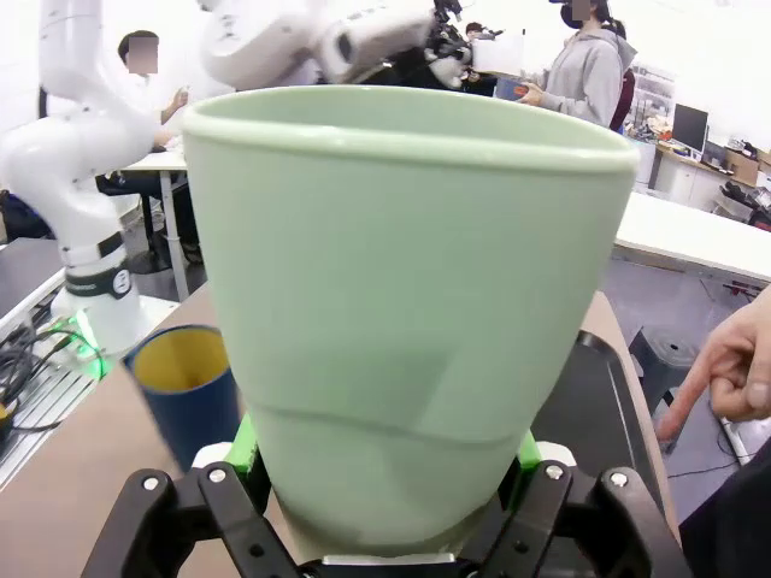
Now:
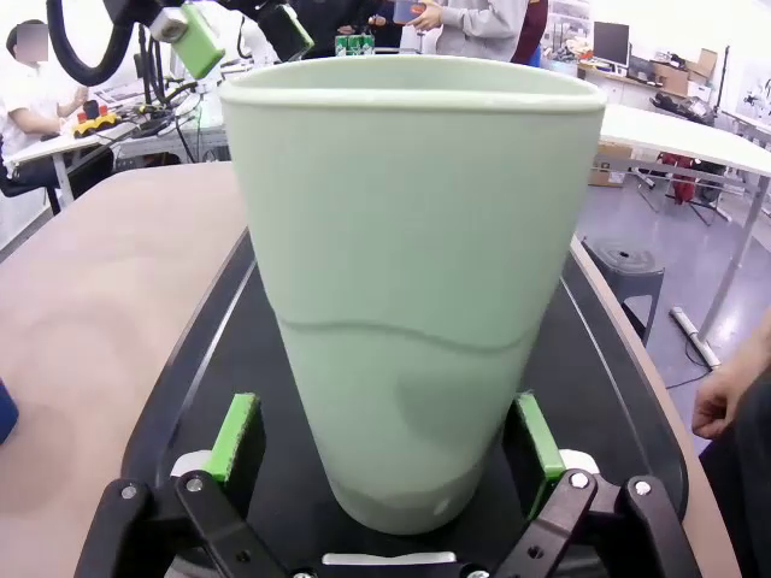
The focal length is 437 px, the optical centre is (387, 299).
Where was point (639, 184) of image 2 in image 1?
[700, 271]
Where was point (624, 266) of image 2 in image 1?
[672, 359]
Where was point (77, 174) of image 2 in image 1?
[181, 191]
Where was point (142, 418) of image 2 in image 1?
hidden
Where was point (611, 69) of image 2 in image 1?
[687, 153]
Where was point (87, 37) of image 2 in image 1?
[194, 55]
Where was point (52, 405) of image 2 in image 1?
hidden
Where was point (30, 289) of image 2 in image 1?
hidden
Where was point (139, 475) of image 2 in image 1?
hidden
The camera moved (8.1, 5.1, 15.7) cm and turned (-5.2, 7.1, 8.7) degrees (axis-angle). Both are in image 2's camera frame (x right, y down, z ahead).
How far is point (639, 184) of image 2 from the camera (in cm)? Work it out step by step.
Same point in image 1: (700, 271)
Lens distortion: too large to triangulate
Depth by eye ≈ 309.3 cm
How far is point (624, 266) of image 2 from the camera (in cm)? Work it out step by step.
Same point in image 1: (672, 359)
Lens distortion: too large to triangulate
Depth by eye ≈ 126.8 cm
